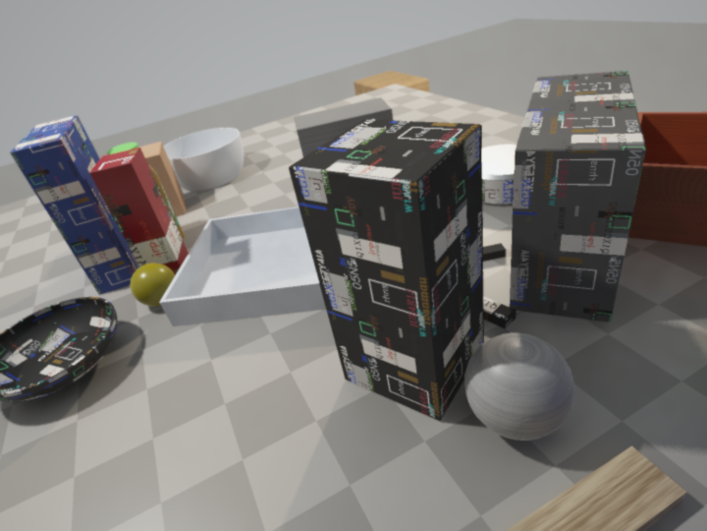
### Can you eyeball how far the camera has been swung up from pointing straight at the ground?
56°

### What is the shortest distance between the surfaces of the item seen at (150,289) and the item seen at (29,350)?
0.021 metres

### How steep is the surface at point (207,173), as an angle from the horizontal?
76°

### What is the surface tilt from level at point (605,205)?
90°

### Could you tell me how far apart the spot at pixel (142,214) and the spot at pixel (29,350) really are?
0.147 metres

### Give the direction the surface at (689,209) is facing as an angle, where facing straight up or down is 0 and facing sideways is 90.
90°

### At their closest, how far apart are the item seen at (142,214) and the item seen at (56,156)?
0.015 metres

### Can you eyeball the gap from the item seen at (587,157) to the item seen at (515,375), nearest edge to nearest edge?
0.065 metres

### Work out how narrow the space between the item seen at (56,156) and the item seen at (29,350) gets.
0.047 metres

